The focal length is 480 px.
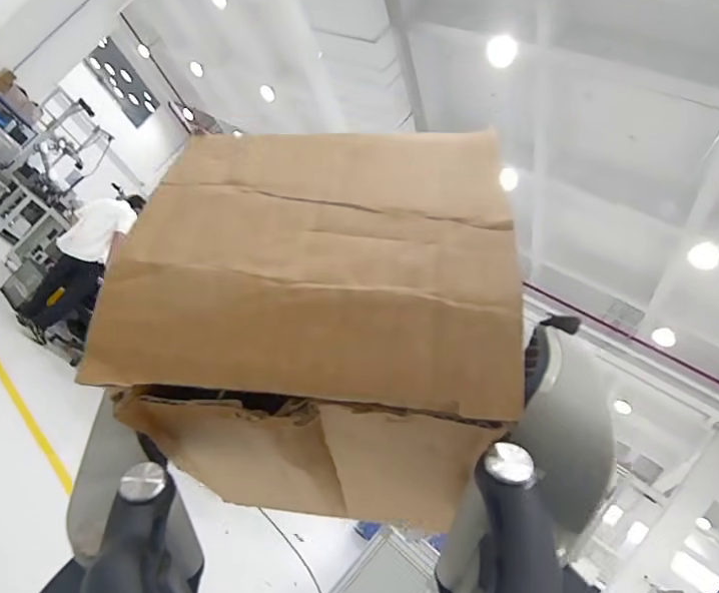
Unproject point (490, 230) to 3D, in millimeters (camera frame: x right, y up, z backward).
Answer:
(24, 12, -93)

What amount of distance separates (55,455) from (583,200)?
4202 mm

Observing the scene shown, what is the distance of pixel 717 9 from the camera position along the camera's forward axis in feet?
8.120

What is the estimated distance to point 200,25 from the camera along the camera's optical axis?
6103 millimetres

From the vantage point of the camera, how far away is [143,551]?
72 millimetres

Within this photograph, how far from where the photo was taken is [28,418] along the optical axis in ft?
8.444

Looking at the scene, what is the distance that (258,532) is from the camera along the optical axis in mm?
3363

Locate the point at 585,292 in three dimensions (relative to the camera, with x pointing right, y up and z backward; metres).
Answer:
(2.272, 0.046, -4.917)

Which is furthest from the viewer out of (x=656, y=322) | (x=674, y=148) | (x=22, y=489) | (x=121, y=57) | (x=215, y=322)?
(x=121, y=57)

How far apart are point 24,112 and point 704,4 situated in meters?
6.443

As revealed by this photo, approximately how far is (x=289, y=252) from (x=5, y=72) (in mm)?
6924

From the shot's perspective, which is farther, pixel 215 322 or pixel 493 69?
pixel 493 69

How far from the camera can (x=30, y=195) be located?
18.195 ft

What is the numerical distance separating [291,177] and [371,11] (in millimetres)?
4522

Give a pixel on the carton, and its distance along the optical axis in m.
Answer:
[309,297], 0.085 m

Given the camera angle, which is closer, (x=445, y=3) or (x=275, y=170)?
(x=275, y=170)

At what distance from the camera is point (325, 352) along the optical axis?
0.079 m

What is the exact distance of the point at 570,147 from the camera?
12.495 feet
